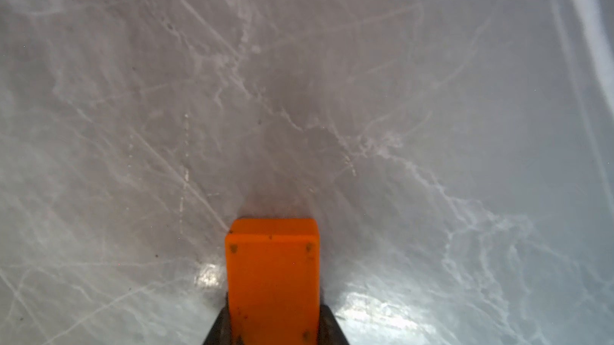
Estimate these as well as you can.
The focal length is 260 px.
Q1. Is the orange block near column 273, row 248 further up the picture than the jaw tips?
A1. Yes.

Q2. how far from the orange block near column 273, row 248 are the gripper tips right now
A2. Distance is 3.6 centimetres.

